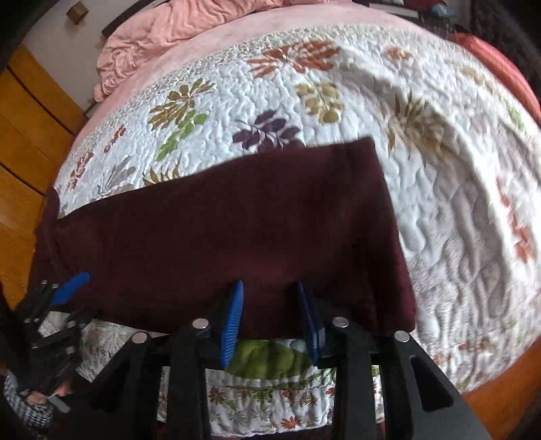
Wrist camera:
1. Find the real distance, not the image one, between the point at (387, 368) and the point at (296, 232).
Around 0.093m.
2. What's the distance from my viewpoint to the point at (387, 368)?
0.056m, roughly.
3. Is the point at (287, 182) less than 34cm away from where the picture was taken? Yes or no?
Yes
